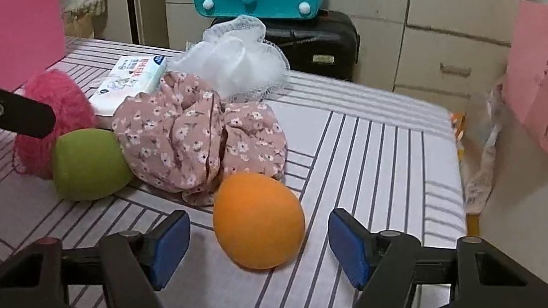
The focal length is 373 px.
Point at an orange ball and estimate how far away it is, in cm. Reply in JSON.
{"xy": [257, 220], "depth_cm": 13.7}
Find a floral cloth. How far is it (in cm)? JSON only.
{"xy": [192, 132], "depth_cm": 18.0}
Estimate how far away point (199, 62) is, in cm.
26.2
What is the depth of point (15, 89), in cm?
30.3
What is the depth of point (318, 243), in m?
0.18
